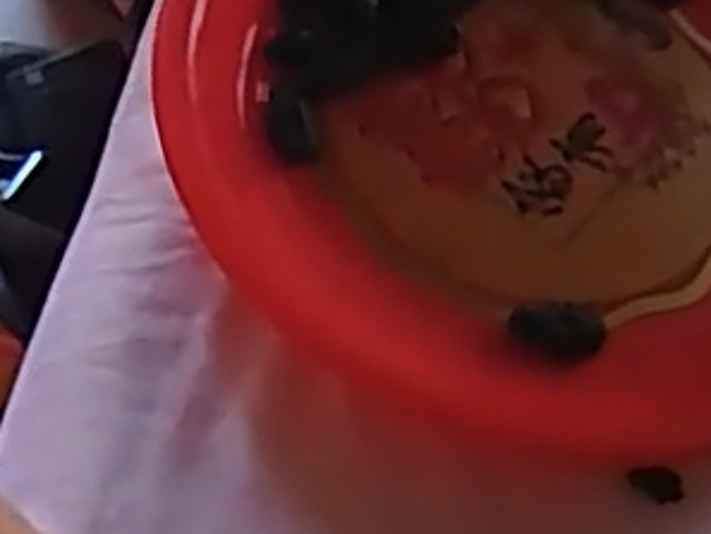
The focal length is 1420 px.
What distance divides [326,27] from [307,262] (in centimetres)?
9.2

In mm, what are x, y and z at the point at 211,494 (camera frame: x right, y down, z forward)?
(-42, 66, 417)

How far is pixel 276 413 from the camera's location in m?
0.429

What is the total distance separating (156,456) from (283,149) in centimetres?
11.2

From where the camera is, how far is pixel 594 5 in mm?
516

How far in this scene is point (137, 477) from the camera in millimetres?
419

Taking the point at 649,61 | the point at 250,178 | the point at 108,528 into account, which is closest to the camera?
the point at 108,528

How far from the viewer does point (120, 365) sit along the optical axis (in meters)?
0.434

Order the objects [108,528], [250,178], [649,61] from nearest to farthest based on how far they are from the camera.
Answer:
[108,528], [250,178], [649,61]

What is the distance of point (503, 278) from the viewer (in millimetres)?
459

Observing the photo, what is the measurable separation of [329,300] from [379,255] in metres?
0.024

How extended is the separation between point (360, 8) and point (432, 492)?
0.571 ft

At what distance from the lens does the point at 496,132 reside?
0.483 metres

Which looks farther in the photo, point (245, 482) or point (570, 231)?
point (570, 231)

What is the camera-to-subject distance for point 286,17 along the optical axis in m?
0.490

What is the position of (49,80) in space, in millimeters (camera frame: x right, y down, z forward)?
(-190, -116, 863)

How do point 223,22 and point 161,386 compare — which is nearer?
point 161,386

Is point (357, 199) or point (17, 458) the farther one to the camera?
point (357, 199)

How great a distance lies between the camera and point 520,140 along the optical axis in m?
0.482

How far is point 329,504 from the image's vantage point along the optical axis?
0.420m

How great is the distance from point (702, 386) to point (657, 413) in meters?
0.016

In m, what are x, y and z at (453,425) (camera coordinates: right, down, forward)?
(0.029, 0.047, 0.431)

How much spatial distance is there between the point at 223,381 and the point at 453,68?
5.53 inches
